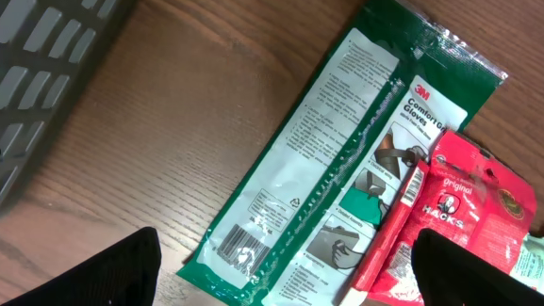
<question>The packet @ (402, 85) on the left side of the tool?
[1] No
[2] Yes</question>
<answer>1</answer>
<question>How far must the jaws travel forward to reach the level of the packet @ (402, 85)?
[1] 307 mm
[2] 112 mm
[3] 185 mm</question>
<answer>3</answer>
